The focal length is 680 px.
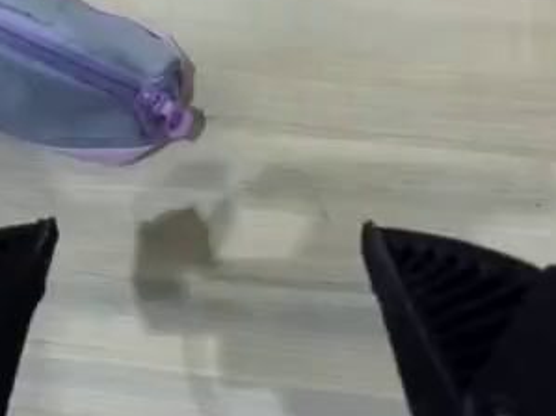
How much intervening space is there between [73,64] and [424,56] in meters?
0.203

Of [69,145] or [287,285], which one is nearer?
[69,145]

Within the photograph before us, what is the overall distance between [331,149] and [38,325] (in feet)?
0.663

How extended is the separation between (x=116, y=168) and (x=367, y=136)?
0.487ft

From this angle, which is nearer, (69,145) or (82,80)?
(82,80)

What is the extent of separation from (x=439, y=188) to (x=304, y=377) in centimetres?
13.5

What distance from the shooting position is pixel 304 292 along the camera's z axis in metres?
0.403

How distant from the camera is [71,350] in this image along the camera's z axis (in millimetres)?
395

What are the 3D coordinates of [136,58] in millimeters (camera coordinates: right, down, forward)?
(-70, -75, 331)

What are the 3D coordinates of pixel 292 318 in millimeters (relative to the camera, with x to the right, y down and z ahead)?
(8, 64, 403)

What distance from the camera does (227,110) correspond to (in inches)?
15.66

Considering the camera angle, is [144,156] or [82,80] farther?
[144,156]

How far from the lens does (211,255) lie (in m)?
0.399

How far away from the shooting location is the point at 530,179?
1.340 ft

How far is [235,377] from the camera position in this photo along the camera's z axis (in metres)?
0.401

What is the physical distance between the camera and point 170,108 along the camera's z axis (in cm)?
34.7

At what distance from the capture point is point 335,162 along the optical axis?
1.320ft

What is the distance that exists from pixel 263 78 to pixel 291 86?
1.7 cm

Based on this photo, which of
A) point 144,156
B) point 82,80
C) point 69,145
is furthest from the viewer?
point 144,156

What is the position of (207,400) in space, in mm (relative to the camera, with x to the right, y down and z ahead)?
(-42, 112, 401)

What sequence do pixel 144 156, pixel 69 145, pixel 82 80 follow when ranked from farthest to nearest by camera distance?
pixel 144 156
pixel 69 145
pixel 82 80

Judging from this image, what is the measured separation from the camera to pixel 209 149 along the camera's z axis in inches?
15.65

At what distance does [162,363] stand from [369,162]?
16.8 centimetres
